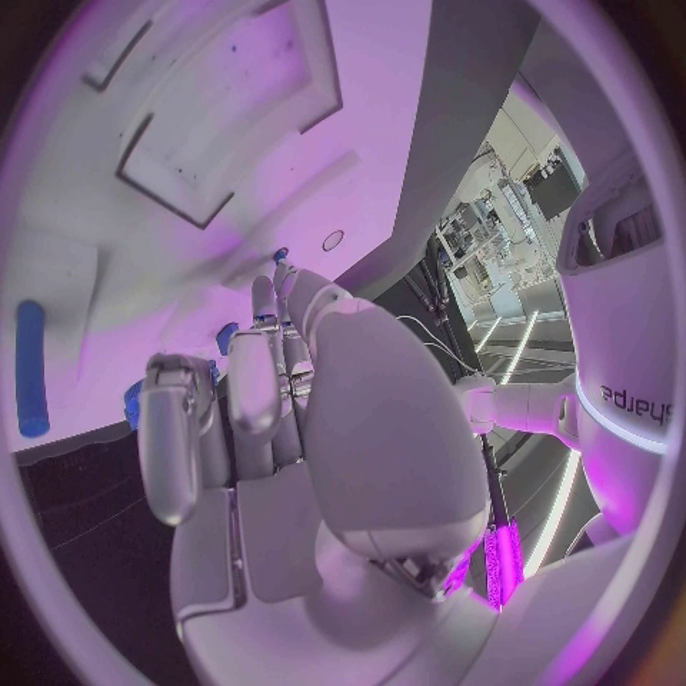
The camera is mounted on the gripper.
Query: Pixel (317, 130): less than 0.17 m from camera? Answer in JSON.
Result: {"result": true}
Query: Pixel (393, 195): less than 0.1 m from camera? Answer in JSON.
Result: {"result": false}
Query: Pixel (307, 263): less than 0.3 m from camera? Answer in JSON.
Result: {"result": true}
